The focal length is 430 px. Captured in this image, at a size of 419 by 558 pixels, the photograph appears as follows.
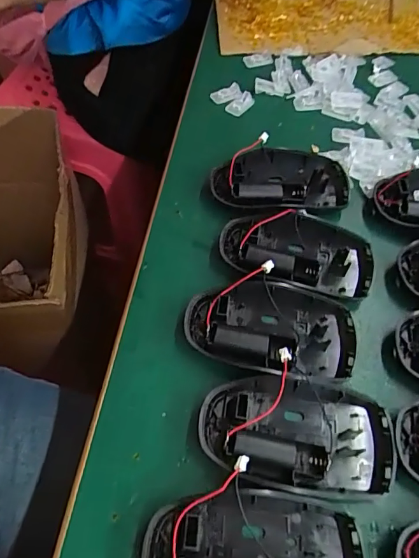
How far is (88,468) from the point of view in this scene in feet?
0.77

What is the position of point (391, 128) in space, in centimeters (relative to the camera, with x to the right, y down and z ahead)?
(16.0, -13.2, 37.9)

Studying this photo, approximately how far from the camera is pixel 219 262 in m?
0.30

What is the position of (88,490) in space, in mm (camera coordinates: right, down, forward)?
(-64, 113, 231)

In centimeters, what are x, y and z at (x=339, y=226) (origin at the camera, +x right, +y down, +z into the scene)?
(9.5, -3.8, 31.6)

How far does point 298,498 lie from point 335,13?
494mm

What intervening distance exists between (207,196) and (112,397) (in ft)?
0.54

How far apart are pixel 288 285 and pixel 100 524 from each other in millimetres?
171

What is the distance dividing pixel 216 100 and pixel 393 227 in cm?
19.9

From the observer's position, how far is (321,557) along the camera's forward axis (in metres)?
0.22

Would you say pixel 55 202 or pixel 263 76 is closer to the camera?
pixel 263 76

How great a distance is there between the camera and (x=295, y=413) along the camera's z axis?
253 millimetres

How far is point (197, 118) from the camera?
15.38 inches

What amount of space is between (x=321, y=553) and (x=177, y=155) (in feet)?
0.94

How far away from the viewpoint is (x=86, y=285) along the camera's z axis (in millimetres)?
921

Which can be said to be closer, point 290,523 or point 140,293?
point 290,523

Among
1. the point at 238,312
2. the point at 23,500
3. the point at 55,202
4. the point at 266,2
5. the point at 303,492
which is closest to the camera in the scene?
the point at 303,492

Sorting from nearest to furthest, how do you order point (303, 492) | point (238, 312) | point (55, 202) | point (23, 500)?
point (303, 492) → point (238, 312) → point (23, 500) → point (55, 202)

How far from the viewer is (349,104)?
0.40 meters

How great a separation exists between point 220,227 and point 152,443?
0.15 metres

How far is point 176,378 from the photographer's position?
26.3 cm

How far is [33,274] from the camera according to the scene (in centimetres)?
93.3

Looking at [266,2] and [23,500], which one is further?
[266,2]
